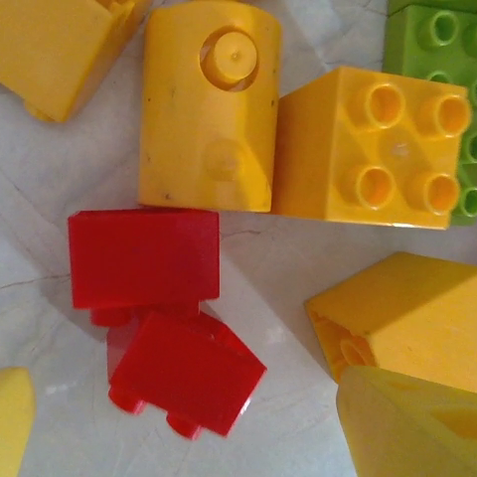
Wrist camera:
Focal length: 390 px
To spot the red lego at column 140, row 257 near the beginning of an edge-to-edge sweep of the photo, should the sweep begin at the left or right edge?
Left.
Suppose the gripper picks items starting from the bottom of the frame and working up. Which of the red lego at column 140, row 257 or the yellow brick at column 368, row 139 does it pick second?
The yellow brick.
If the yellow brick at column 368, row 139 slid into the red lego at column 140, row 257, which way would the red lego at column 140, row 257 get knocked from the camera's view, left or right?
Left.
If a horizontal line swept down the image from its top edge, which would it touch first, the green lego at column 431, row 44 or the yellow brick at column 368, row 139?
The green lego.
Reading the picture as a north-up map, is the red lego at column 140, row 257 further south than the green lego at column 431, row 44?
Yes.
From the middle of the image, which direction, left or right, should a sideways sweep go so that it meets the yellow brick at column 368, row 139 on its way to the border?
Right.
